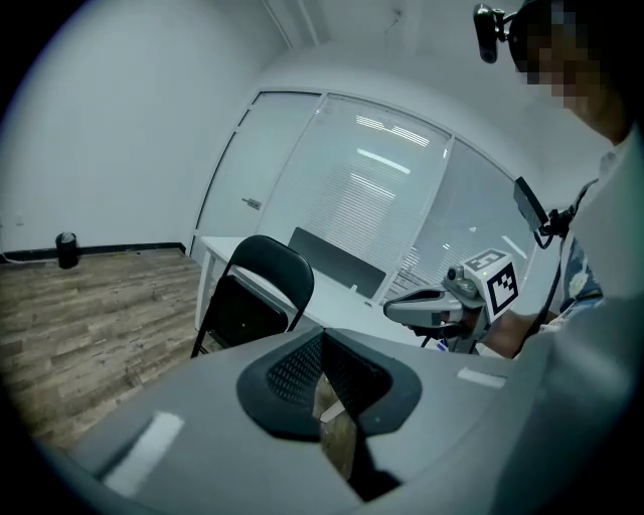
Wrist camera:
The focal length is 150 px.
Of the two, point (321, 281) and point (195, 278), which is closest to the camera?
Answer:
point (321, 281)
Quick one: depth of point (450, 249), in centimetres?
Answer:
97.6 centimeters
What depth does the camera see point (378, 161) at, in centimetres?
Answer:
106.5 centimeters
Which is closer to where the photo was taken from, point (335, 189) or point (242, 179)?
Answer:
point (335, 189)
